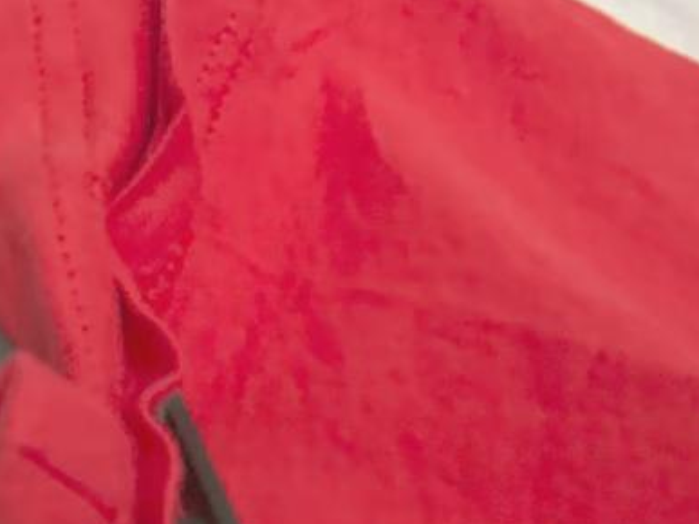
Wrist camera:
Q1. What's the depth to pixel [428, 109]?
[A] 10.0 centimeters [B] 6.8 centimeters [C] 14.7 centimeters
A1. C

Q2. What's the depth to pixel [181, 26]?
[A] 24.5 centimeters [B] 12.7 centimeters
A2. B

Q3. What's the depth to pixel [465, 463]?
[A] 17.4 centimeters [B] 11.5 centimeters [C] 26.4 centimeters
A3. B

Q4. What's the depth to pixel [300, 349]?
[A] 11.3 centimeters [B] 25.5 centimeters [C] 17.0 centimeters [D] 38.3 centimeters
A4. A

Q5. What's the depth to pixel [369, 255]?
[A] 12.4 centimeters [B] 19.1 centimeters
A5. A

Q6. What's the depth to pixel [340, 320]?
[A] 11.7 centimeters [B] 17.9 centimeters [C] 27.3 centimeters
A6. A

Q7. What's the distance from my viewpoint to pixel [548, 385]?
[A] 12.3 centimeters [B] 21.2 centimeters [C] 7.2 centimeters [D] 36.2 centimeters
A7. A

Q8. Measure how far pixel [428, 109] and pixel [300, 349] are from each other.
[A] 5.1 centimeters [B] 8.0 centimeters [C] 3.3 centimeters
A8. A

